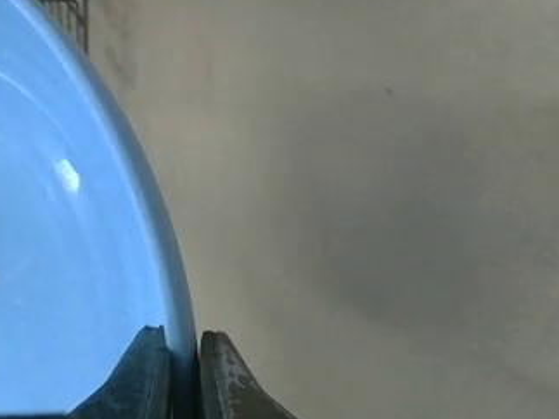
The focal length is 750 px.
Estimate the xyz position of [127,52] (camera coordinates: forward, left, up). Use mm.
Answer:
(459, 96, 98)

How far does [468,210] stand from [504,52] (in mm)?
45

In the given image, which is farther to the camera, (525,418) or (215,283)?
(215,283)

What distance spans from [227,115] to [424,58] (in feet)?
0.46

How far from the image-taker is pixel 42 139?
0.16 metres

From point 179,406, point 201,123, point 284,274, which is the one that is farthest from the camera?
point 201,123

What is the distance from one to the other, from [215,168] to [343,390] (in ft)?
0.42

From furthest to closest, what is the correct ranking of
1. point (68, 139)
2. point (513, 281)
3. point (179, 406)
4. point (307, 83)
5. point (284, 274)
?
point (284, 274)
point (307, 83)
point (513, 281)
point (68, 139)
point (179, 406)

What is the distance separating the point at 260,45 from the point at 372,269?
104 mm

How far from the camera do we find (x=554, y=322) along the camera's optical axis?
190 mm

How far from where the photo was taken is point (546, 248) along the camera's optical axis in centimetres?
18.9

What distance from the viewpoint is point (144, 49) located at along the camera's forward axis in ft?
1.41

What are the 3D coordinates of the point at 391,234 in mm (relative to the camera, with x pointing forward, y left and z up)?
(243, -35, -7)

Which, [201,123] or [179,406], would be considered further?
[201,123]

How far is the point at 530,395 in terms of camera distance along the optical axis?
20.2 centimetres

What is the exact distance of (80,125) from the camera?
0.501 feet

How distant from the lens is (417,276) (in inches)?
9.27

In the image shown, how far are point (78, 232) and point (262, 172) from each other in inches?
6.48

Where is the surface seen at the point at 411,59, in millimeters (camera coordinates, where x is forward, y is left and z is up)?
(221, -37, 44)

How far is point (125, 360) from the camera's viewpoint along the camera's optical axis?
0.379ft

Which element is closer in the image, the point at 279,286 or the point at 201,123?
the point at 279,286

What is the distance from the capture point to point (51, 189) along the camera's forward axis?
16.3cm

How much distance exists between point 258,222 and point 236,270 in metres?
0.04
